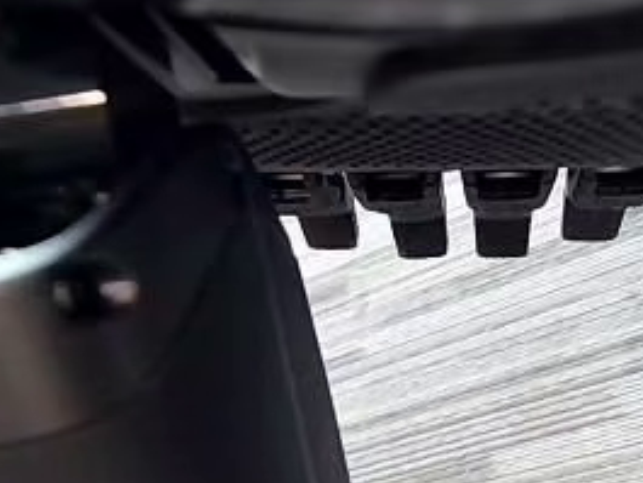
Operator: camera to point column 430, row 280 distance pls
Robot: About 65 centimeters.
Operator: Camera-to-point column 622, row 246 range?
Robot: About 57 centimeters.
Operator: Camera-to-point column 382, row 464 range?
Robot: About 63 centimeters.
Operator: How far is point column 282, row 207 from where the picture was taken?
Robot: About 10 centimeters.
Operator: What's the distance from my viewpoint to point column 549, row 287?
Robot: About 59 centimeters.
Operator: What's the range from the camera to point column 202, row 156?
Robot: About 6 centimeters.
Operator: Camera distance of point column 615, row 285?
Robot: About 56 centimeters.
